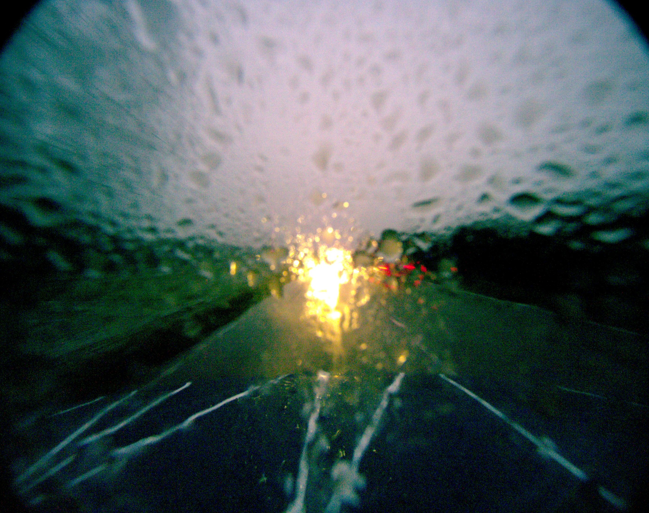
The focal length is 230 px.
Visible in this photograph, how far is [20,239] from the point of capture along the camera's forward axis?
4.93 m

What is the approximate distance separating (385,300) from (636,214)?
37.6 ft

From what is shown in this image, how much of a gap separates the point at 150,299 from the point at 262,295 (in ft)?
92.8

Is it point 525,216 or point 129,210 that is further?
point 525,216

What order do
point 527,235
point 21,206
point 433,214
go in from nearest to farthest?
point 433,214 < point 21,206 < point 527,235

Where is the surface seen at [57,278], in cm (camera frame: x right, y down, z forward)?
(-699, 51, 593)

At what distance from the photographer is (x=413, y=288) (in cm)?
999

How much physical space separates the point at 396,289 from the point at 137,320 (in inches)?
832

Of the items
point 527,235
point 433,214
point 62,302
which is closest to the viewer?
point 433,214

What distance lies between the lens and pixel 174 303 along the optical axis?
2543 centimetres

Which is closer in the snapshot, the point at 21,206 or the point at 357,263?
the point at 21,206

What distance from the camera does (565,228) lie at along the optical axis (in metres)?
10.6

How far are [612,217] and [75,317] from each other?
1469 inches

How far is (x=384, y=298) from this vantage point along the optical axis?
899 cm

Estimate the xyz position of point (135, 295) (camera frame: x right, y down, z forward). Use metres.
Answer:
(-27.93, 5.31, 33.40)

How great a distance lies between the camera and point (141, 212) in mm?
8364

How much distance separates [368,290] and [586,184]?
1463cm

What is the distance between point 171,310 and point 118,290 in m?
27.7

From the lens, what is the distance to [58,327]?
17.9 metres

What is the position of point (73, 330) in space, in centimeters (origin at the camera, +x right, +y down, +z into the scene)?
(-1881, 527, 1697)

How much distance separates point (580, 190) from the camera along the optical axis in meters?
13.6

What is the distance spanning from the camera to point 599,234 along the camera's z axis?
29.9 ft
